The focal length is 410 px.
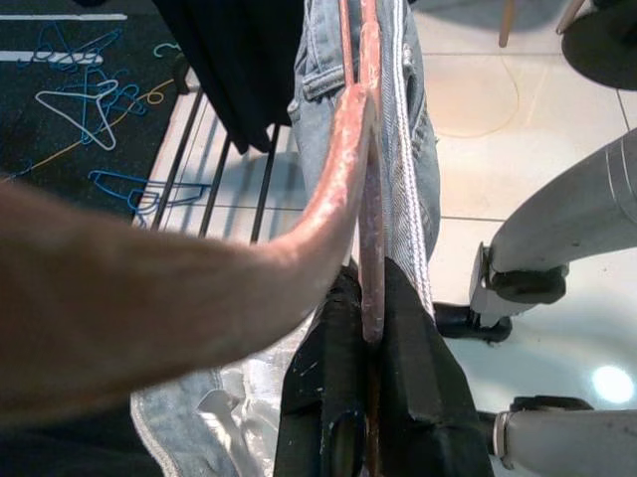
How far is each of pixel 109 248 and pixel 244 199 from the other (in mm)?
925

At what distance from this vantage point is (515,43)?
47.98 inches

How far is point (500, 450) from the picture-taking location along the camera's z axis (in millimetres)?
478

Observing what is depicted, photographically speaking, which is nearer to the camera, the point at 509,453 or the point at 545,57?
the point at 509,453

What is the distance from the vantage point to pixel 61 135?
107.5 cm

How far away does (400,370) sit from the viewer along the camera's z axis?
0.06 metres

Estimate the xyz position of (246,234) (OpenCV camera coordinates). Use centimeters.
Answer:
(-17.5, -0.8, 92.9)

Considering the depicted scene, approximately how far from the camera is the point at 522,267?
49.3 centimetres

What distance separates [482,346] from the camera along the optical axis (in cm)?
78.6

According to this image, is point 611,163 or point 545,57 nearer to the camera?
point 611,163

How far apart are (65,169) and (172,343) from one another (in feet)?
3.80

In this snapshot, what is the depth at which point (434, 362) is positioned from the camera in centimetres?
6.5

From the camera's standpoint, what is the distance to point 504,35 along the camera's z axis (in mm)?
1235

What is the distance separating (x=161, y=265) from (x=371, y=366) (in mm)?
40

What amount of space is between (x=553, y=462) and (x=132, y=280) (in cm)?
45.6

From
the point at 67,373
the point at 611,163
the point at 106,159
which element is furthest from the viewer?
the point at 106,159

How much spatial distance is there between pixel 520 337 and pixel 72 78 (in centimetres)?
135.9

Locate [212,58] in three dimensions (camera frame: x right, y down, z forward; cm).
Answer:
(-17.1, -27.9, 62.5)

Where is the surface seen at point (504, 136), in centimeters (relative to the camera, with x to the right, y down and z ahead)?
(47.0, -26.2, 104.3)

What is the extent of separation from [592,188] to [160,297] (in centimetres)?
41.5

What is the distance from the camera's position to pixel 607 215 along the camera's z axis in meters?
0.36

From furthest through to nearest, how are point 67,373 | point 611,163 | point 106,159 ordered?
1. point 106,159
2. point 611,163
3. point 67,373

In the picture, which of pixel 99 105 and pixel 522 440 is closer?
pixel 522 440
